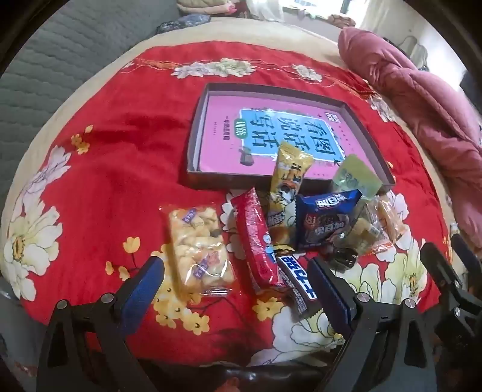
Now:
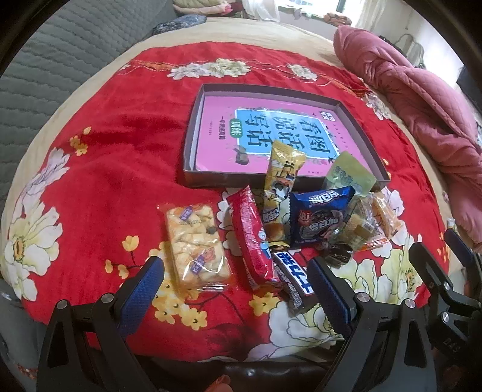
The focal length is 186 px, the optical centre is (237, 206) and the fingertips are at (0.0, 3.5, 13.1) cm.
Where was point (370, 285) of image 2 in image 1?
[374, 290]
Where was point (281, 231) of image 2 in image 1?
[286, 235]
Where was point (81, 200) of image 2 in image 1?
[82, 200]
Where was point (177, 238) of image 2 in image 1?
[180, 241]
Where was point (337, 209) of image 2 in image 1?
[344, 213]
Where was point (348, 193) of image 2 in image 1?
[355, 196]
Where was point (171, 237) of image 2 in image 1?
[174, 240]
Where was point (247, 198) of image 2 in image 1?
[252, 201]
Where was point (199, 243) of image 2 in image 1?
[202, 247]
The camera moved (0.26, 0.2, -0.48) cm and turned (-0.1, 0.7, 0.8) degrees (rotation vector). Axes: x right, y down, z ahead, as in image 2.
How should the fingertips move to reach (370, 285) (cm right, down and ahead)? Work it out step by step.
Match in image 1: (374, 290)
Lens distortion: too large to triangulate
Depth ≈ 17.1 cm
Right of the camera ≈ 16.4 cm
Down from the camera ≈ 9.7 cm
From the fingertips = (right, down, depth) − fingertips = (16.4, 9.7, 17.1) − (0.0, 3.5, 13.1) = (16.4, 6.2, 4.0) cm
Between the fingers? no
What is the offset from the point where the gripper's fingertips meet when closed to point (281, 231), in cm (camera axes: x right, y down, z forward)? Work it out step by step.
Match in image 1: (286, 235)
Lens distortion: small
Corrected for the turn = (286, 235) rotated by (0.1, -0.7, -0.8) degrees = (284, 234)
Disparity in x = 284 − 281 = 3 px, too small to triangulate
Depth ≈ 19.2 cm
Right of the camera ≈ 4.7 cm
Down from the camera ≈ 2.7 cm
From the fingertips = (right, down, depth) − fingertips = (4.7, 2.7, 19.2) − (0.0, 3.5, 13.1) = (4.7, -0.8, 6.1) cm
Between the fingers? no
